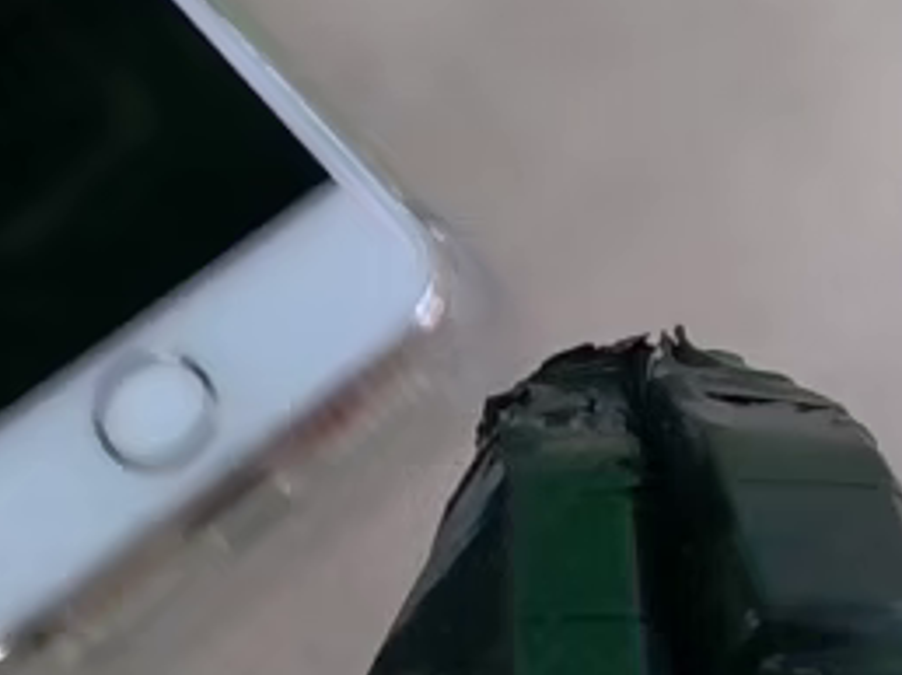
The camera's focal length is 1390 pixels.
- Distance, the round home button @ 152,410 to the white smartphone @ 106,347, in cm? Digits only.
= 0.8
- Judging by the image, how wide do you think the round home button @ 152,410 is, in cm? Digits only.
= 1.0
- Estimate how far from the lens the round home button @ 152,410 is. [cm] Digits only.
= 11.9
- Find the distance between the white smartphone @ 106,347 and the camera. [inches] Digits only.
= 4.8
